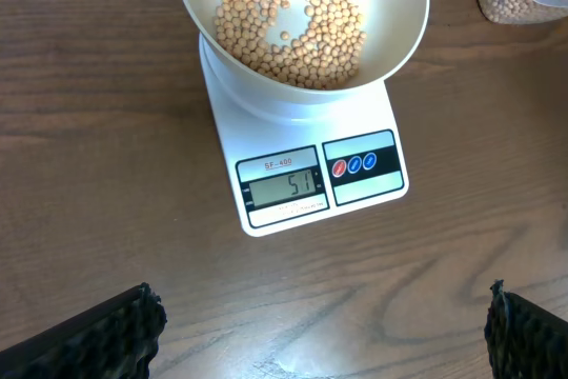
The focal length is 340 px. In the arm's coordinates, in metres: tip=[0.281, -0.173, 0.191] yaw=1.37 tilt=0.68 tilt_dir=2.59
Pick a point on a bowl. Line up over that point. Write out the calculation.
Bowl: at (396, 17)
Spot straight below the gripper: (262, 270)
Gap right in the image ~ 0.083 m
Gap up in the image ~ 0.189 m
Image right, in the arm's axes = (cos(yaw), sin(yaw)) = (cos(1.37), sin(1.37)) = (0.199, 0.980)
Image up, in the arm's axes = (-sin(yaw), cos(yaw)) = (-0.980, 0.199)
Move = gap right * image right + gap up * image up = 0.083 * (0.199, 0.980) + 0.189 * (-0.980, 0.199) = (-0.169, 0.119) m
Target = tip + move = (0.281, -0.173) + (-0.169, 0.119) = (0.112, -0.054) m
Distance to move = sqrt((-0.169)**2 + 0.119**2) = 0.207 m
Already lined up (within 0.02 m)? 0.207 >= 0.02, so no
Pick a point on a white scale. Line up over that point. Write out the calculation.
White scale: at (317, 167)
Spot straight below the gripper: (262, 270)
Gap right in the image ~ 0.040 m
Gap up in the image ~ 0.085 m
Image right, in the arm's axes = (cos(yaw), sin(yaw)) = (cos(1.37), sin(1.37)) = (0.199, 0.980)
Image up, in the arm's axes = (-sin(yaw), cos(yaw)) = (-0.980, 0.199)
Move = gap right * image right + gap up * image up = 0.040 * (0.199, 0.980) + 0.085 * (-0.980, 0.199) = (-0.075, 0.056) m
Target = tip + move = (0.281, -0.173) + (-0.075, 0.056) = (0.206, -0.117) m
Distance to move = sqrt((-0.075)**2 + 0.056**2) = 0.094 m
Already lined up (within 0.02 m)? 0.094 >= 0.02, so no
